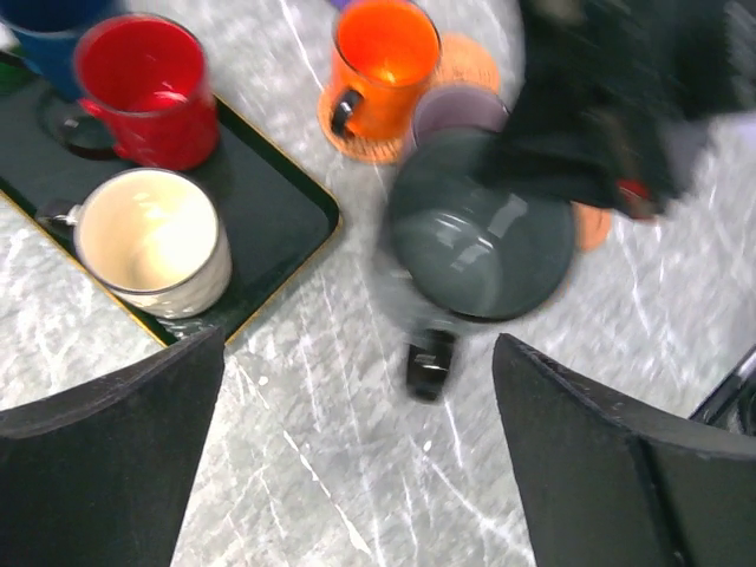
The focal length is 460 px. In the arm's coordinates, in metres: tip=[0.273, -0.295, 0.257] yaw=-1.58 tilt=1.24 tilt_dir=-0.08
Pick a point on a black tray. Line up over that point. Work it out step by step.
Black tray: at (272, 201)
Going straight down, the gripper lands at: (312, 407)
Gap right in the image ≈ -0.045 m
Gap up in the image ≈ 0.174 m
Image right, in the arm's axes = (cos(yaw), sin(yaw)) = (cos(-1.58), sin(-1.58)) = (-0.009, -1.000)
Image up, in the arm's axes = (-sin(yaw), cos(yaw)) = (1.000, -0.009)
Move = gap right × image right + gap up × image up = -0.045 × (-0.009, -1.000) + 0.174 × (1.000, -0.009) = (0.174, 0.043) m
New position = tip + move = (0.273, -0.295) + (0.174, 0.043) = (0.447, -0.252) m
Distance to move = √(0.174² + 0.043²) = 0.179 m
Lined up to begin with (within 0.02 m)? 0.179 ≥ 0.02, so no
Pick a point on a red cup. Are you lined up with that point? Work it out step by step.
Red cup: at (142, 89)
Going straight down, the gripper lands at: (312, 407)
Gap right in the image ≈ -0.157 m
Gap up in the image ≈ 0.247 m
Image right, in the arm's axes = (cos(yaw), sin(yaw)) = (cos(-1.58), sin(-1.58)) = (-0.009, -1.000)
Image up, in the arm's axes = (-sin(yaw), cos(yaw)) = (1.000, -0.009)
Move = gap right × image right + gap up × image up = -0.157 × (-0.009, -1.000) + 0.247 × (1.000, -0.009) = (0.248, 0.155) m
New position = tip + move = (0.273, -0.295) + (0.248, 0.155) = (0.521, -0.140) m
Distance to move = √(0.248² + 0.155²) = 0.292 m
Lined up (within 0.02 m)? 0.292 ≥ 0.02, so no
